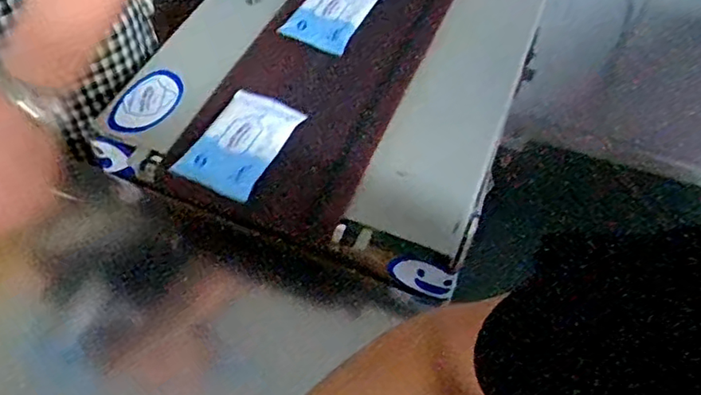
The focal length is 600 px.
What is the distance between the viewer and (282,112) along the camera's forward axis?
70.6cm

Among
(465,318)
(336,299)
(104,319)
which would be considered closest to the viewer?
(465,318)

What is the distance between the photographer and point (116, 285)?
0.826 meters

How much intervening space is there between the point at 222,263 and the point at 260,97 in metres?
0.228

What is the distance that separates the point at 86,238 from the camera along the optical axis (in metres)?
0.807

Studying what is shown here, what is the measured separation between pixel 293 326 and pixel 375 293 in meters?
0.141

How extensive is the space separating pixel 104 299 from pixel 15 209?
37.2cm

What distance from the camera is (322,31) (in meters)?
0.829

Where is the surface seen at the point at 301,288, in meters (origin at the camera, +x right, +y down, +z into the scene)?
(-0.063, 0.117, 0.771)

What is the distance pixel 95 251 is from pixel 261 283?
233 mm

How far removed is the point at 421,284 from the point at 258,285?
0.244 m

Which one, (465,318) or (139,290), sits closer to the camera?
(465,318)

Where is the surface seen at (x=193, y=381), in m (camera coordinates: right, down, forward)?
(-0.221, 0.260, 0.846)

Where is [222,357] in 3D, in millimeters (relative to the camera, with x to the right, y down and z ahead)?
(-178, 224, 836)

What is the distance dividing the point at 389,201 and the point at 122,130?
323 millimetres

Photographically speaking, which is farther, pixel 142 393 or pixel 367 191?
pixel 142 393

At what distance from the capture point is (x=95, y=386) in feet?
2.767

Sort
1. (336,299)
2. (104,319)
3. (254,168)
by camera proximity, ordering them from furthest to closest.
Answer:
(104,319) > (336,299) > (254,168)

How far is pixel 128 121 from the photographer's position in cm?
71.5

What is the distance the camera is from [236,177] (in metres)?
0.639

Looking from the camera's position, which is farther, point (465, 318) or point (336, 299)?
point (336, 299)

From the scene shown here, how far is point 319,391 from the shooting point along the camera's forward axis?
0.469 meters

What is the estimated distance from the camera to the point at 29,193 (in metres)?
0.498
